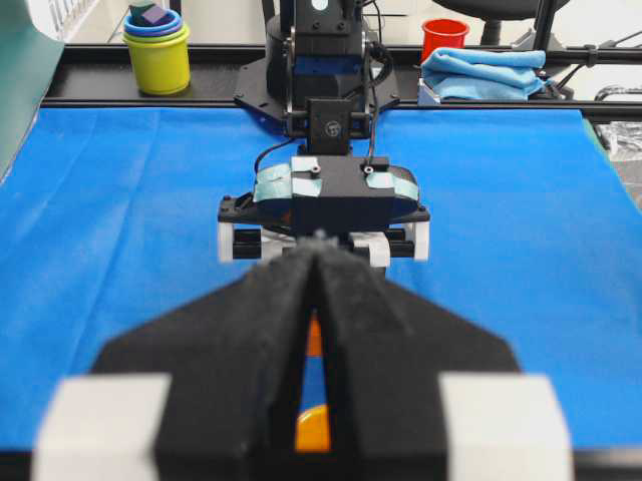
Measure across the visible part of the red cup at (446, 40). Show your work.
Real size ≈ 5.7 cm
Edge pixels: (423, 39), (464, 42)
Size in the image = √((464 - 423)² + (42 - 39)²) = 41 px
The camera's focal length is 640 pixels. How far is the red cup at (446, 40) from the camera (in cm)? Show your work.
Distance = focal length × real size / size in the image = 640 × 5.7 / 41 = 89.0 cm
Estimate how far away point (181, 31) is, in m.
0.80
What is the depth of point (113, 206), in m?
0.62
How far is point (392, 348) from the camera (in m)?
0.07
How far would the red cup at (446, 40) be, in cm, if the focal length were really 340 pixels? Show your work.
Distance = focal length × real size / size in the image = 340 × 5.7 / 41 = 47.3 cm
